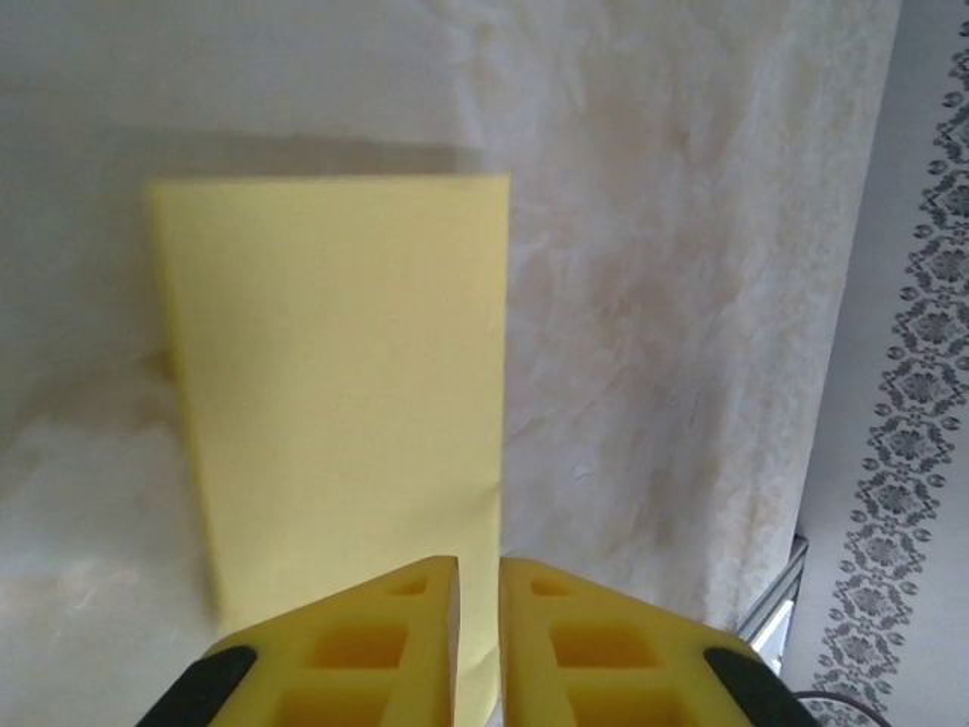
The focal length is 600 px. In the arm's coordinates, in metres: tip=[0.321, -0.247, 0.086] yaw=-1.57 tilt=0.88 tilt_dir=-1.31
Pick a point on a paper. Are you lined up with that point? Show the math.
Paper: pixel (333, 379)
Spot straight below the gripper: (250, 465)
Offset right in the picture ~ 0.022 m
Offset up in the picture ~ 0.017 m
Picture right, in the arm's axes = (cos(yaw), sin(yaw)) = (cos(-1.57), sin(-1.57)) = (0.001, -1.000)
Picture up, in the arm's axes = (-sin(yaw), cos(yaw)) = (1.000, 0.001)
Move = offset right * picture right + offset up * picture up = 0.022 * (0.001, -1.000) + 0.017 * (1.000, 0.001) = (0.017, -0.022) m
Goal = tip + move = (0.321, -0.247) + (0.017, -0.022) = (0.338, -0.269) m
Distance to move = sqrt(0.017**2 + (-0.022)**2) = 0.028 m
Lined up (within 0.02 m)? 0.028 >= 0.02, so no
